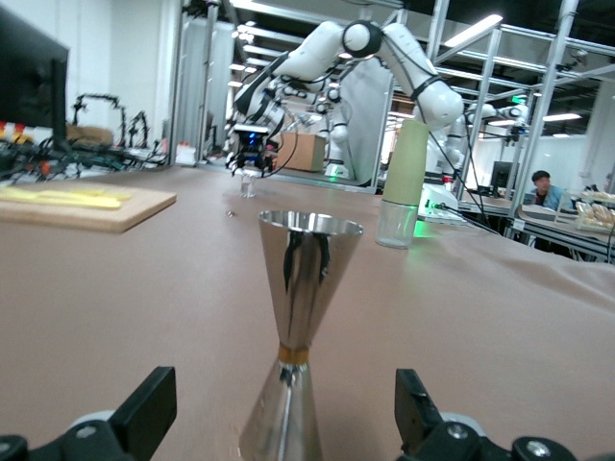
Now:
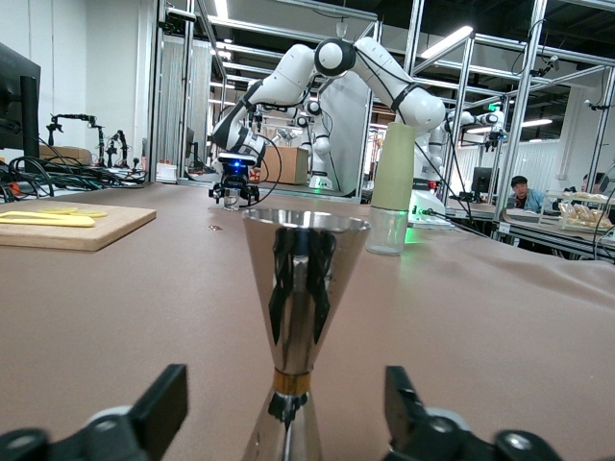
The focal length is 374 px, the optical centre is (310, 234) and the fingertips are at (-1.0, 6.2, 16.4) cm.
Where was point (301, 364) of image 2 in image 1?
[301, 341]
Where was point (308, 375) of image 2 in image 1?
[307, 350]
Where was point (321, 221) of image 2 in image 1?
[323, 223]
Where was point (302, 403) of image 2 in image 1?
[300, 371]
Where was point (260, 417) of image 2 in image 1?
[266, 381]
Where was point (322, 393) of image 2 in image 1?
[320, 368]
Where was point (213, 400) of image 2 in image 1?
[226, 369]
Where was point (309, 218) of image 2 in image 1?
[314, 221]
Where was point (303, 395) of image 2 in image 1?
[302, 365]
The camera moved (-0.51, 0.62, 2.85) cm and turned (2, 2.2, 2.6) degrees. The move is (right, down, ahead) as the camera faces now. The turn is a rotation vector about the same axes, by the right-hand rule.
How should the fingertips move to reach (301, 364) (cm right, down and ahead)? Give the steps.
Match in image 1: (301, 341)
Lens distortion: small
Corrected for the turn = (301, 341) rotated by (-2, -2.2, -2.6) degrees = (292, 356)
Shift in x = 292 - 301 = -9 px, too small to triangulate
Depth by eye: about 13.9 cm
Right of the camera = (x - centre x) * depth / focal length = (301 - 310) * 13.9 / 374 = -0.3 cm
Down from the camera = (y - centre y) * depth / focal length = (364 - 234) * 13.9 / 374 = 4.8 cm
From the fingertips = (right, down, depth) - fingertips = (-0.3, 4.8, 13.9) - (-1.0, 6.2, 16.4) = (0.7, -1.4, -2.5) cm
Would closing now pinch that exact spot? maybe
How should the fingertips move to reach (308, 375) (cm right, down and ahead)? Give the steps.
Match in image 1: (307, 350)
Lens distortion: small, but the shift is too small to rely on once the turn is undone
Depth by eye: about 14.5 cm
Right of the camera = (x - centre x) * depth / focal length = (308 - 310) * 14.5 / 374 = -0.1 cm
Down from the camera = (y - centre y) * depth / focal length = (375 - 234) * 14.5 / 374 = 5.5 cm
From the fingertips = (right, down, depth) - fingertips = (-0.1, 5.5, 14.5) - (-1.0, 6.2, 16.4) = (0.9, -0.7, -1.9) cm
Would closing now pinch that exact spot? yes
